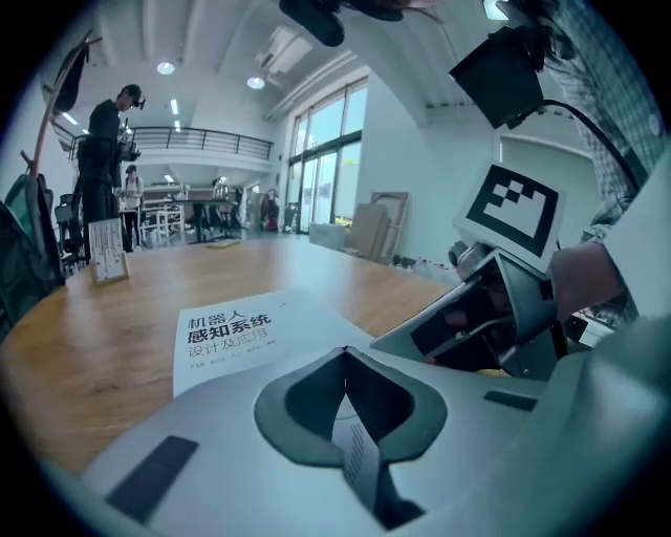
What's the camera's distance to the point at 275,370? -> 0.12 m
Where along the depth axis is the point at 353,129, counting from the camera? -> 2.99 m
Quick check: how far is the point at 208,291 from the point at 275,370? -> 0.21 m
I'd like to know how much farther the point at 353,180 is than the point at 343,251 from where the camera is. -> 0.52 m
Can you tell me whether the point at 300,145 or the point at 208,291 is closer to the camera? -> the point at 208,291
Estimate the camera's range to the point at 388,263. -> 2.52 m
